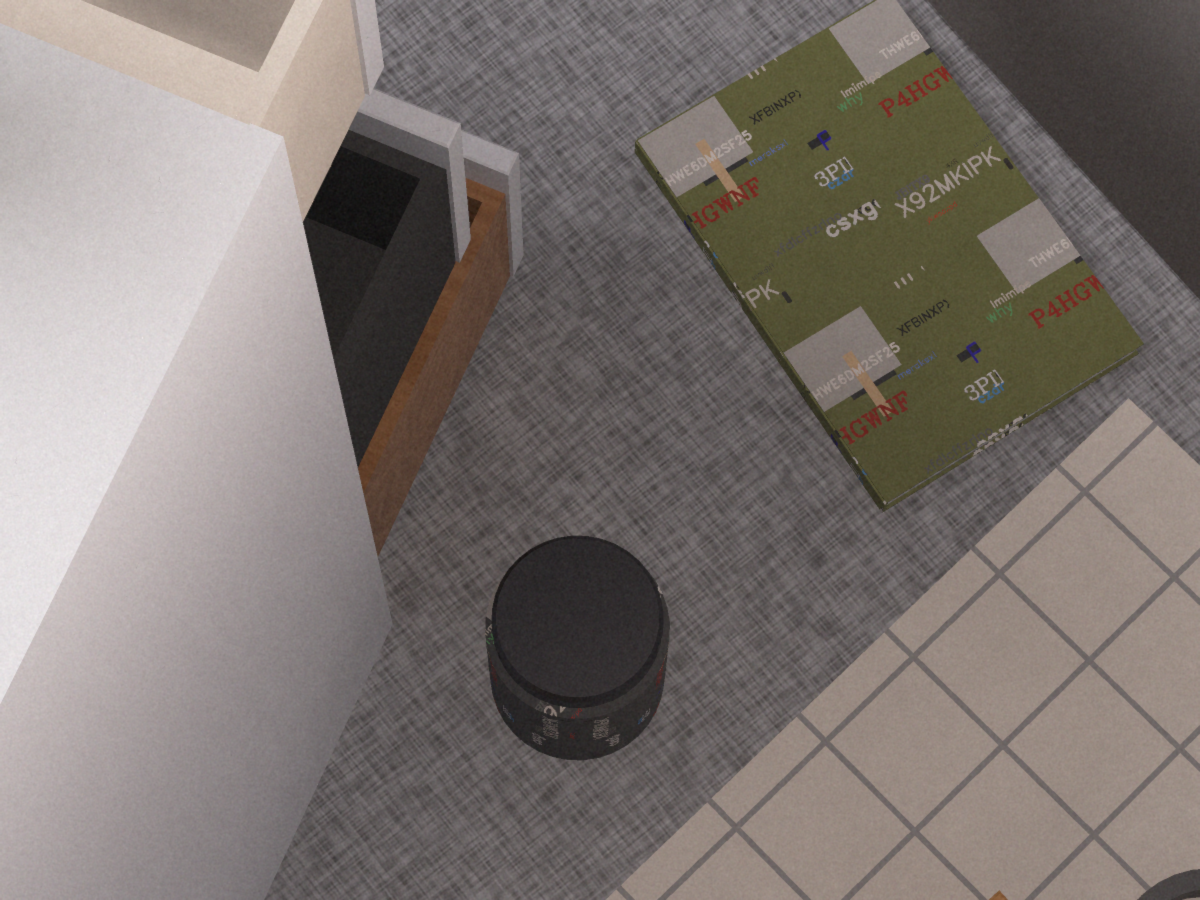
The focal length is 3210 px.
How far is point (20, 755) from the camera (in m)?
0.957
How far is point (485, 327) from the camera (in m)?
1.571
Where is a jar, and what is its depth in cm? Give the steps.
Pixel: (577, 647)
Opposite edges: (487, 648), (667, 648)
Size in pixels = 667 - 487 = 180 px
Actual size ≈ 8.0 cm
Depth = focal length · actual size / size in pixels = 3210 · 8.0 / 180 = 142.7 cm
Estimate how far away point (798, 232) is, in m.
1.583
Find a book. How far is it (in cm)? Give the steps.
Pixel: (887, 250)
Opposite edges: (764, 65), (1014, 430)
Size in pixels = √((1014 - 764)² + (430 - 65)²) = 442 px
Actual size ≈ 22.5 cm
Depth = focal length · actual size / size in pixels = 3210 · 22.5 / 442 = 163.4 cm
